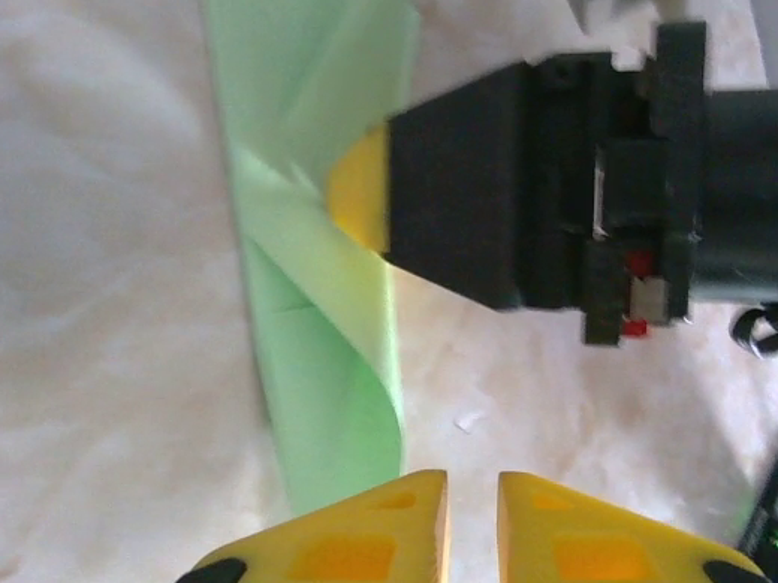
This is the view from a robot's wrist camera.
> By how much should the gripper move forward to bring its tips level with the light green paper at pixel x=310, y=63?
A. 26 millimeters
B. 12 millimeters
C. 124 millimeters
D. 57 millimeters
C. 124 millimeters
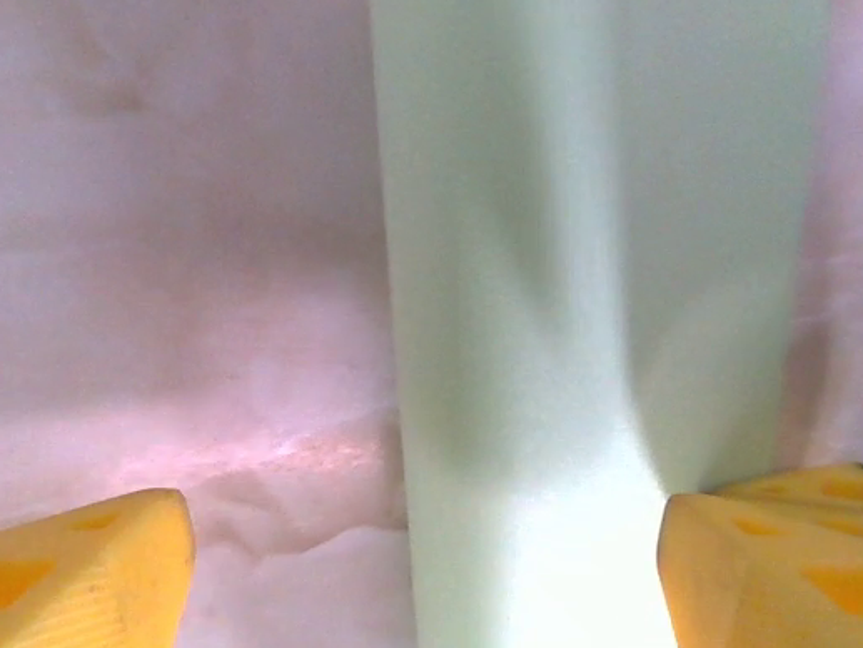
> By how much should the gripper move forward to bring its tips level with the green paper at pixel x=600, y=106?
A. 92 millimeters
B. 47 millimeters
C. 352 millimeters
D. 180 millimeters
B. 47 millimeters
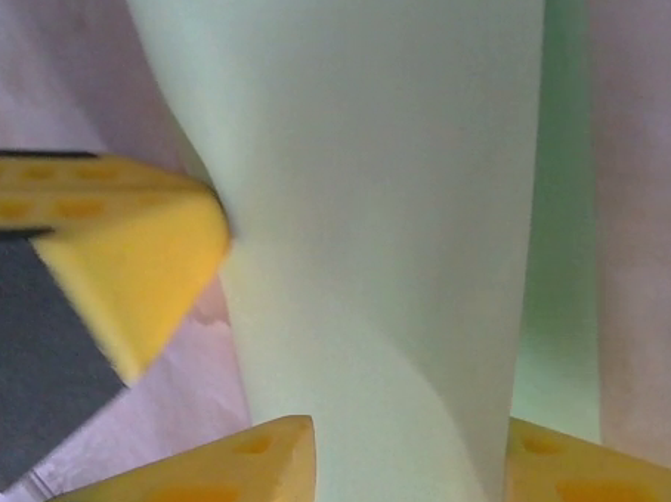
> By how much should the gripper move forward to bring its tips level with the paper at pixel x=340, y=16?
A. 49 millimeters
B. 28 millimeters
B. 28 millimeters
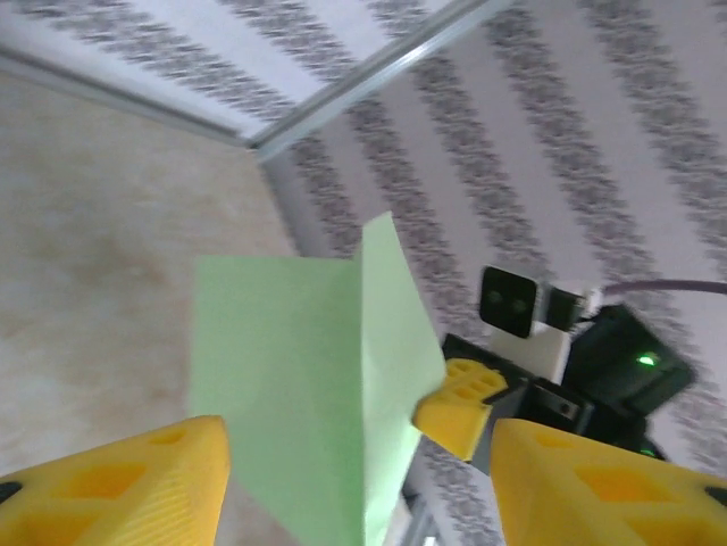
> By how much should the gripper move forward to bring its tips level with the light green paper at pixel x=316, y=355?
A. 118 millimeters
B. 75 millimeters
A. 118 millimeters
